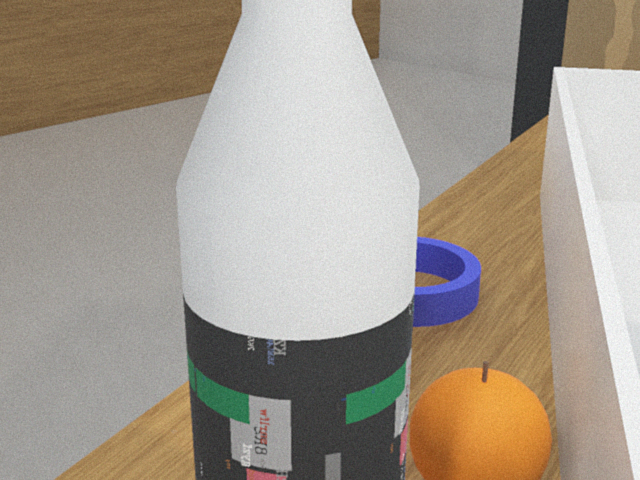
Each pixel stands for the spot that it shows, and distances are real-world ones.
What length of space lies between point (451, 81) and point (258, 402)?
4.381m

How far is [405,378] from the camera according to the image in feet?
0.923

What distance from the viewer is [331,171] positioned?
23.6cm

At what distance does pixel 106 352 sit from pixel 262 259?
1776mm

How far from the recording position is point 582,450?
13.84 inches

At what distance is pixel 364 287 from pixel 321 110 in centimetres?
5.2

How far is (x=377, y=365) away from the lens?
0.263 meters

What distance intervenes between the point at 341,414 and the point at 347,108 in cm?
9.3

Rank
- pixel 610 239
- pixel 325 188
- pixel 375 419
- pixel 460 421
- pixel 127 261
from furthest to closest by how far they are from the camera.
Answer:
pixel 127 261, pixel 610 239, pixel 460 421, pixel 375 419, pixel 325 188

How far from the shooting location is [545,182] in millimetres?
735

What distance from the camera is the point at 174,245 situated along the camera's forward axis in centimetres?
249.6

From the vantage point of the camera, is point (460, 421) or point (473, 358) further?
point (473, 358)

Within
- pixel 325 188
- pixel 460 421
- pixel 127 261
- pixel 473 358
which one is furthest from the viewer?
pixel 127 261

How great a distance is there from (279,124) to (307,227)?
0.029 m

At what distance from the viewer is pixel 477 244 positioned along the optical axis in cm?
69.3

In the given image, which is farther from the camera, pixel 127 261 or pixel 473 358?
pixel 127 261

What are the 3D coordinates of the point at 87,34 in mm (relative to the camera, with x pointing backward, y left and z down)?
(-3680, 998, -882)

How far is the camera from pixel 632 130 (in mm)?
750

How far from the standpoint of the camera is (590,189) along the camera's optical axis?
0.459 m

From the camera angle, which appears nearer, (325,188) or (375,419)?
(325,188)

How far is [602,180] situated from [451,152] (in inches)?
102.24

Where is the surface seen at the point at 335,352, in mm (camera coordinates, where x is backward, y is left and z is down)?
(-253, -5, 33)

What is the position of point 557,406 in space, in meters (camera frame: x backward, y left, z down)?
(-0.469, -0.130, 0.091)
